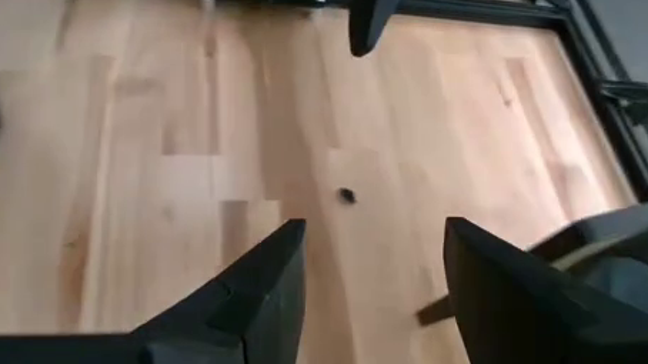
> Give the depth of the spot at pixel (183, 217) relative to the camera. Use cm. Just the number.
35
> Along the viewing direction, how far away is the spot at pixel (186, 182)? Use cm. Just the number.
36
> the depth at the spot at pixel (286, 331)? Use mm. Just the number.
81
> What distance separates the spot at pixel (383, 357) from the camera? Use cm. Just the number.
33
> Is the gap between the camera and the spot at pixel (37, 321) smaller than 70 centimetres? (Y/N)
Y.
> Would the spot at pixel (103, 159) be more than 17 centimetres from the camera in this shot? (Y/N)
Y.
